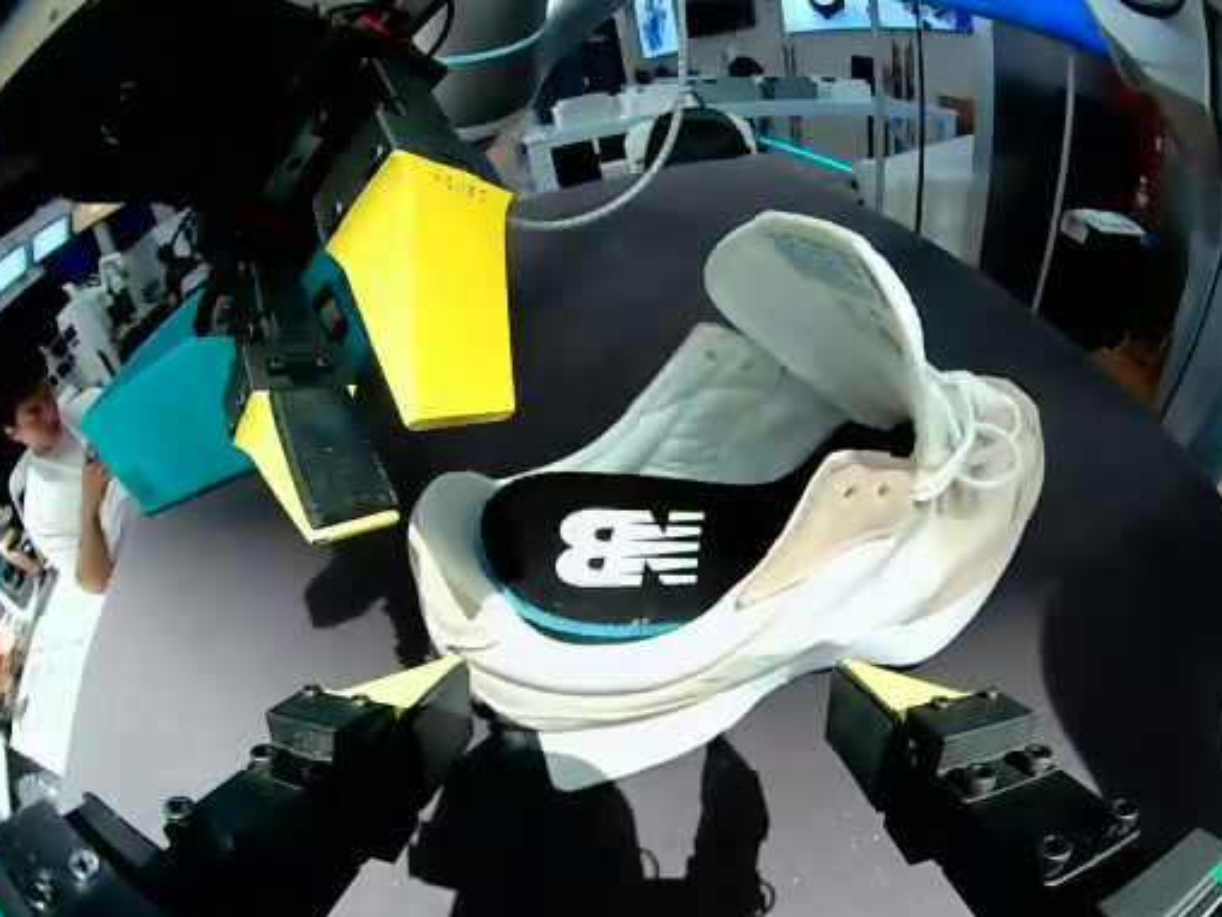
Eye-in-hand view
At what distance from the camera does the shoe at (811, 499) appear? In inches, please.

Roughly 4.8 in from the viewpoint.

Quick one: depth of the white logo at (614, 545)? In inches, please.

Roughly 5.7 in from the viewpoint.

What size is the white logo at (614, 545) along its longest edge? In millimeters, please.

37 mm end to end.

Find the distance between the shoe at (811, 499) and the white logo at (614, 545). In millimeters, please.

roughly 57 mm

